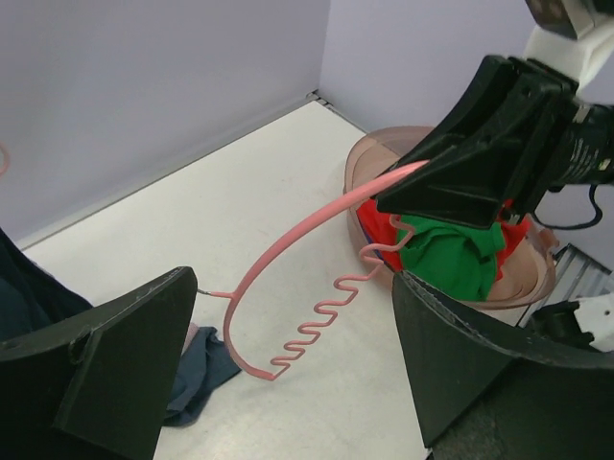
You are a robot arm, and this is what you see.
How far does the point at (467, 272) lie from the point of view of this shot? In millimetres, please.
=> 614 mm
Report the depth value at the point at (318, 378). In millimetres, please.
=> 585 mm
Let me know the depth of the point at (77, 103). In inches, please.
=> 24.0 in
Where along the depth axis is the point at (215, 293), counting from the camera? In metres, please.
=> 0.634 m
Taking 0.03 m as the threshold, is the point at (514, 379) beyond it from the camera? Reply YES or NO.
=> YES
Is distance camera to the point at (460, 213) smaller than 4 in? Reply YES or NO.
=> NO
